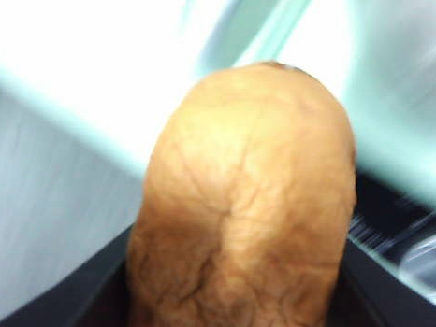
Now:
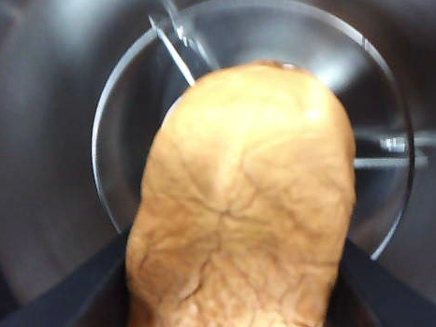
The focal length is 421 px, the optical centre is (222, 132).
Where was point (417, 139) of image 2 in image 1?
out of view
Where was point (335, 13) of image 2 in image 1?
out of view
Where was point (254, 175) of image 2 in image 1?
moved
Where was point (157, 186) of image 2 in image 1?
moved
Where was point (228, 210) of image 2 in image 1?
moved
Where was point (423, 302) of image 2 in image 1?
on the gripper
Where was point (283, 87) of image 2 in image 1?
moved
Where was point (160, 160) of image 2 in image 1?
moved
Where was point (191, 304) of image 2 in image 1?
moved
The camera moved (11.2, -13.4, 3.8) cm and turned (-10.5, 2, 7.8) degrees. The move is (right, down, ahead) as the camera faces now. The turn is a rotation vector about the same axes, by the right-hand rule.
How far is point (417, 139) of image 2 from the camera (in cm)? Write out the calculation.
In image 1: out of view, so can't triangulate
Estimated depth ≈ 14.2 cm
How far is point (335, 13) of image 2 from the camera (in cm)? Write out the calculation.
In image 1: out of view, so can't triangulate
Estimated depth ≈ 13.6 cm
